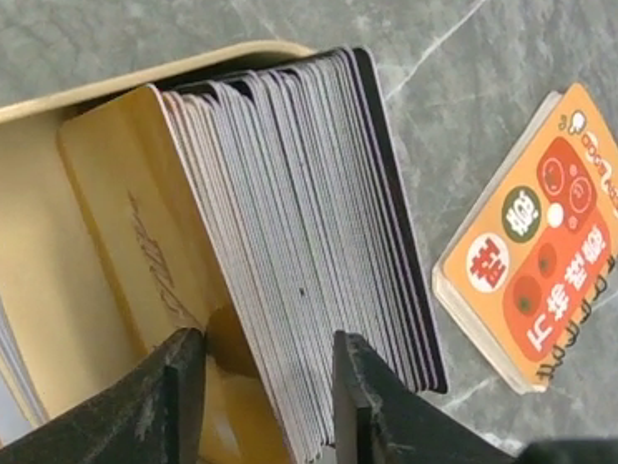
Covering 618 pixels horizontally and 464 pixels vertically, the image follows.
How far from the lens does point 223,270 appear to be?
0.144 m

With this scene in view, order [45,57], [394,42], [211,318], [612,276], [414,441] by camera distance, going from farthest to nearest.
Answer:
1. [612,276]
2. [394,42]
3. [45,57]
4. [211,318]
5. [414,441]

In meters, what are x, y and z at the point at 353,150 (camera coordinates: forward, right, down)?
(0.162, 0.010, -0.018)

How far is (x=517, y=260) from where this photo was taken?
283 mm

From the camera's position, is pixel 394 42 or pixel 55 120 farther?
pixel 394 42

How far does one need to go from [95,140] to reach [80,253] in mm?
34

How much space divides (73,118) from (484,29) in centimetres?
17.2

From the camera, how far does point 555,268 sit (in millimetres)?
297

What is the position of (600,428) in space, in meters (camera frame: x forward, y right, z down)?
(0.354, 0.143, 0.097)

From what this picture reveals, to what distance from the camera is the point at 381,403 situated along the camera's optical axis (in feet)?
0.324

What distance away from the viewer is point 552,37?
0.301 m

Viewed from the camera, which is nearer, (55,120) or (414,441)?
(414,441)

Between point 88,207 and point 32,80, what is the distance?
0.035 metres

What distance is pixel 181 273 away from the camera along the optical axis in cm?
15.4

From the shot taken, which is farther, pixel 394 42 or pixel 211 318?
pixel 394 42

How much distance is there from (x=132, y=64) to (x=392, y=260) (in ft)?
0.284

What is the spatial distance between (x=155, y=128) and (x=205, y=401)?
0.067 meters

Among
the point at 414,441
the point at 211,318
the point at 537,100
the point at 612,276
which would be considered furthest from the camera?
the point at 612,276

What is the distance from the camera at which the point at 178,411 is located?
0.411 feet

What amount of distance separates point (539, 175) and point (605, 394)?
133 millimetres

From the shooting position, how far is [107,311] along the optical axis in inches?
7.16

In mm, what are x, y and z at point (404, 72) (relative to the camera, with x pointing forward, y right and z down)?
(253, 33, -55)

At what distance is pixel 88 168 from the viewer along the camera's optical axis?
0.536 ft
